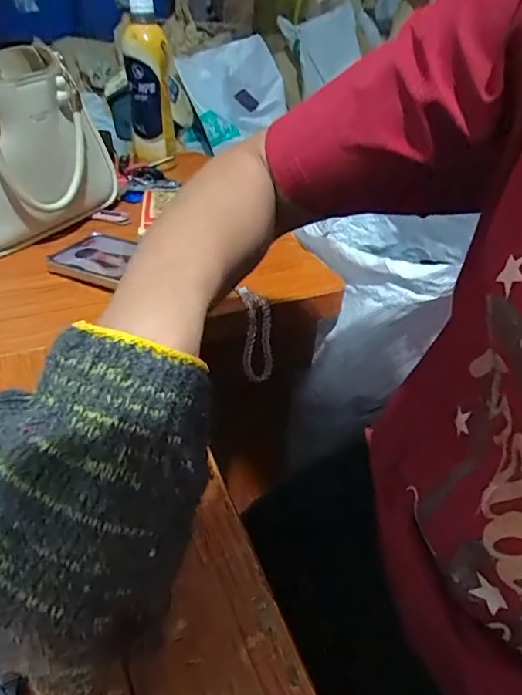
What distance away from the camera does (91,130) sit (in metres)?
0.58

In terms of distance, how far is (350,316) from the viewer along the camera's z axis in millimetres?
516

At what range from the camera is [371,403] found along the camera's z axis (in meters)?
0.58

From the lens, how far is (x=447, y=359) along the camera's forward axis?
1.087 feet

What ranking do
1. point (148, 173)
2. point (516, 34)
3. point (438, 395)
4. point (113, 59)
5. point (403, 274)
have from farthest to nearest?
point (113, 59) → point (148, 173) → point (403, 274) → point (438, 395) → point (516, 34)

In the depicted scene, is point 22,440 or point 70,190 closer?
point 22,440

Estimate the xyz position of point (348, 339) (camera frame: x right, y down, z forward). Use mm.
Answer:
(90, -8, 514)

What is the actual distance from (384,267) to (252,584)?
0.32 meters

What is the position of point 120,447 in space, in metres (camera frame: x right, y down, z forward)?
(-0.044, 0.031, 0.153)

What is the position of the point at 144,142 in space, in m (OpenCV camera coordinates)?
(-0.173, -0.303, 0.738)

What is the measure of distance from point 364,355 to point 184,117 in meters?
0.68

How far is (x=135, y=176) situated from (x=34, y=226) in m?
0.18

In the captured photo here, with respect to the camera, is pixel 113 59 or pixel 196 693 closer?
pixel 196 693

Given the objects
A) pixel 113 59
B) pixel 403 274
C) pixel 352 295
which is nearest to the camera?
pixel 403 274

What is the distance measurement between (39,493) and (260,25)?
2.56 m

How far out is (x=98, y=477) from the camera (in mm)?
147

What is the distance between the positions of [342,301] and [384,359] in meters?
0.08

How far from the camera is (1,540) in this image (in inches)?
5.64

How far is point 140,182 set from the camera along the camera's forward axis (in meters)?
0.67

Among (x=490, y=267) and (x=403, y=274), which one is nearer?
(x=490, y=267)

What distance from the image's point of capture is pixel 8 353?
1.297 ft

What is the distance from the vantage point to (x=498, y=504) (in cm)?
21.4

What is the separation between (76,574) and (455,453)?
23.2 centimetres
